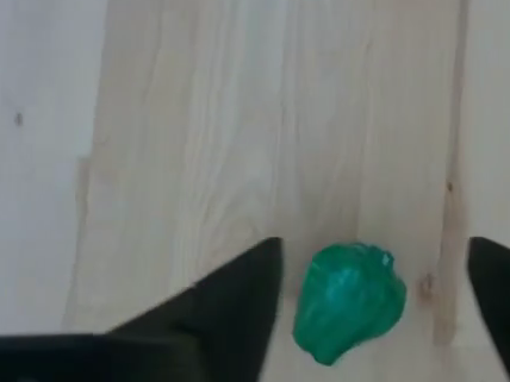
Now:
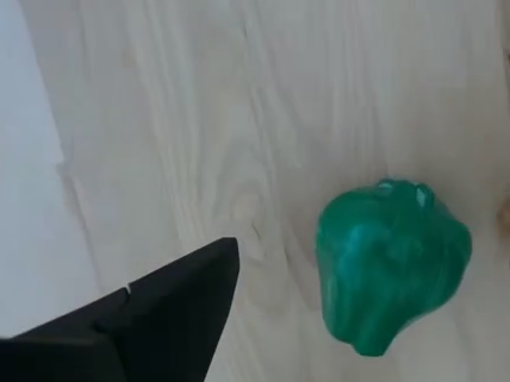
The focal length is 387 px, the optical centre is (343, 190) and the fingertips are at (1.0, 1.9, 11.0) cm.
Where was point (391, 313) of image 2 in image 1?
[352, 334]
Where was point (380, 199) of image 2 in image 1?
[360, 254]
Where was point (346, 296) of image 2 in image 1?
[324, 317]
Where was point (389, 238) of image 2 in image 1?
[365, 281]
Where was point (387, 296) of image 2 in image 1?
[355, 321]
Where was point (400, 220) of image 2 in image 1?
[373, 271]
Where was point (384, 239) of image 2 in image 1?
[363, 281]
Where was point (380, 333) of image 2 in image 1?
[338, 348]
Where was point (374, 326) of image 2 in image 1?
[337, 342]
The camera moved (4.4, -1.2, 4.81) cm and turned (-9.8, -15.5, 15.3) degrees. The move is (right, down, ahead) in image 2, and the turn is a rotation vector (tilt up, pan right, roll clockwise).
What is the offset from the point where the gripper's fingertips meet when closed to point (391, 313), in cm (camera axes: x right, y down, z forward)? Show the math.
Same point in image 1: (352, 334)
Lens distortion: small
Corrected for the turn = (352, 334) rotated by (9.8, 15.5, -15.3) degrees = (486, 247)
Disparity in x = 486 - 391 = 95 px
Pixels from centre = 486 - 343 = 143 px
Depth = (focal length * move right - pixels from centre * move ahead) / disparity = (387 * 4.4 - 143 * 4.81) / 95 = (1702.8 - 687.83) / 95 = 1014.97 / 95 = 10.7 cm
Right of the camera = (x - centre x) * depth / focal length = (391 - 343) * 10.7 / 387 = 1.3 cm
Down from the camera = (y - centre y) * depth / focal length = (313 - 190) * 10.7 / 387 = 3.4 cm
Offset = (right, down, depth) - fingertips = (1.3, 3.4, 10.7) - (1.0, 1.9, 11.0) = (0.3, 1.5, -0.3) cm
Would closing now pinch that exact spot? maybe
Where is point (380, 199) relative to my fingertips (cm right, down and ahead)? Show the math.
Same point in image 1: (360, 254)
Lens distortion: small
Corrected for the turn = (360, 254) rotated by (9.8, 15.5, -15.3) degrees = (475, 168)
Disparity in x = 475 - 380 = 95 px
Pixels from centre = 475 - 343 = 132 px
Depth = (focal length * move right - pixels from centre * move ahead) / disparity = (387 * 4.4 - 132 * 4.81) / 95 = (1702.8 - 634.92) / 95 = 1067.88 / 95 = 11.2 cm
Right of the camera = (x - centre x) * depth / focal length = (380 - 343) * 11.2 / 387 = 1.1 cm
Down from the camera = (y - centre y) * depth / focal length = (199 - 190) * 11.2 / 387 = 0.3 cm
Offset = (right, down, depth) - fingertips = (1.1, 0.3, 11.2) - (1.0, 1.9, 11.0) = (0.1, -1.6, 0.2) cm
Would closing now pinch that exact spot? maybe
